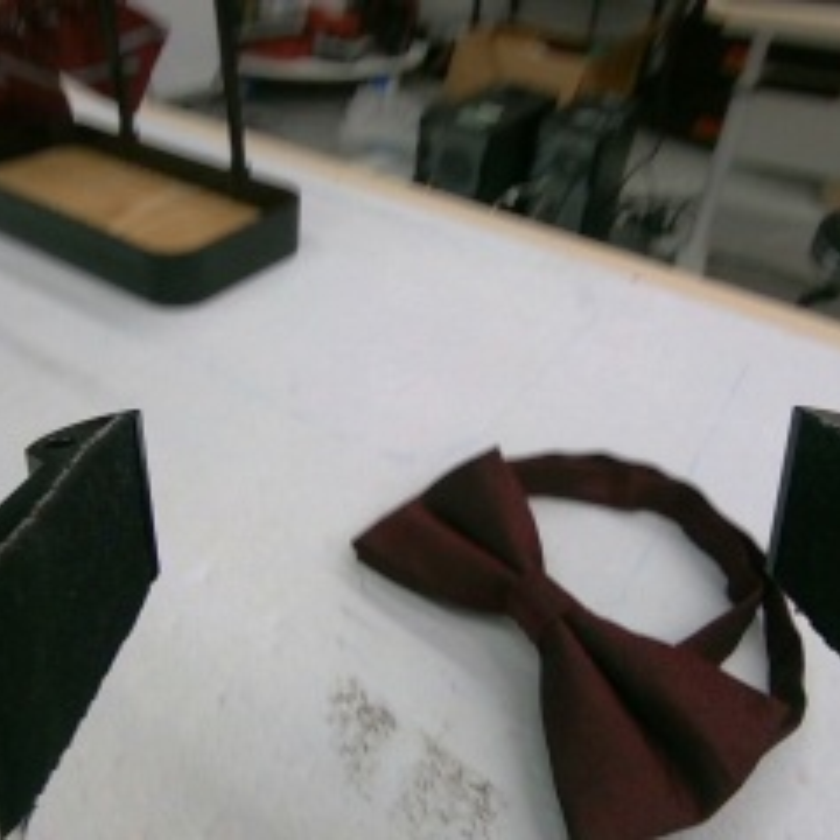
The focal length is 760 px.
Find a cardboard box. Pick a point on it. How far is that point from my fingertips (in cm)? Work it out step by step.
Where the fingertips would meet: pixel (442, 463), depth ≈ 11.2 cm
Cardboard box: pixel (512, 54), depth ≈ 241.1 cm
Ahead = object depth − fingertip depth = 241.1 − 11.2 = 229.9 cm
Right of the fingertips ≈ 40.8 cm
Down from the fingertips ≈ -116.6 cm
Straight-line distance = √(ahead² + right² + down²) = √(229.9² + 40.8² + (-116.6)²) = 261.0 cm
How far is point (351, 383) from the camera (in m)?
0.313
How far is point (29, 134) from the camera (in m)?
0.458
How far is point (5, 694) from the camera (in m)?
0.064
